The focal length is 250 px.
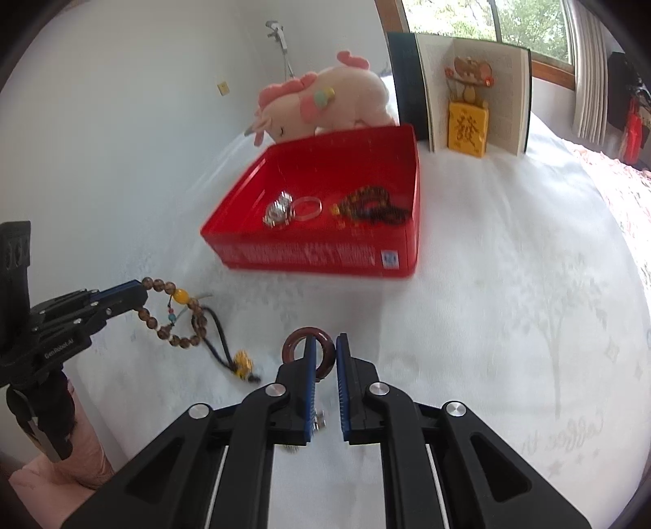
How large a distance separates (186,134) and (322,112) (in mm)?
1104

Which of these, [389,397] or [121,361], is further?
[121,361]

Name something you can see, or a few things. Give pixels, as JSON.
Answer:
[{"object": "brown ring", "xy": [329, 350]}]

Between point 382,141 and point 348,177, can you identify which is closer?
point 382,141

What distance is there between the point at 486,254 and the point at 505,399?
0.482ft

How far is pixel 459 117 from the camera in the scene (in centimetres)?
30.2

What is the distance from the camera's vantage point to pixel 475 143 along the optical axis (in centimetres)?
31.7

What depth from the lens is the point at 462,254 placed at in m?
0.231

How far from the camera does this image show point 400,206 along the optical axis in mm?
301

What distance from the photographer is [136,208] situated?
924 mm

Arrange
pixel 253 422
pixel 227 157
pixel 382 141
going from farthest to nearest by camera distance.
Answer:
pixel 227 157
pixel 382 141
pixel 253 422

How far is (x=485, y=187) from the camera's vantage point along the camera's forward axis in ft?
0.914

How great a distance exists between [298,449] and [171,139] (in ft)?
4.701

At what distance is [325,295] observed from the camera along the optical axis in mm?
255

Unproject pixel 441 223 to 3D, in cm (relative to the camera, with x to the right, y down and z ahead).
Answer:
(13.6, -6.3, 26.4)

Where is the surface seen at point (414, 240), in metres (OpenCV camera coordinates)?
(0.079, -0.032, 0.207)

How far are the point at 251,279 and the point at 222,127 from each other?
1467 mm

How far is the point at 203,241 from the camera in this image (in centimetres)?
39.2
